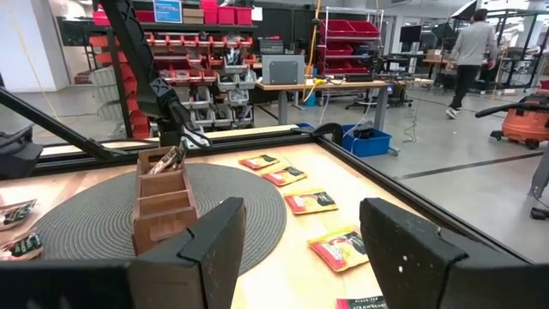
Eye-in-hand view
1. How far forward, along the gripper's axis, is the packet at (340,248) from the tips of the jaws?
19.8 centimeters
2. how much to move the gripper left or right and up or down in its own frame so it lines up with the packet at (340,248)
right 7.2 centimeters and down 18.4 centimeters
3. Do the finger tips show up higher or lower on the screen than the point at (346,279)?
higher
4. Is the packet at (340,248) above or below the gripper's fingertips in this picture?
below
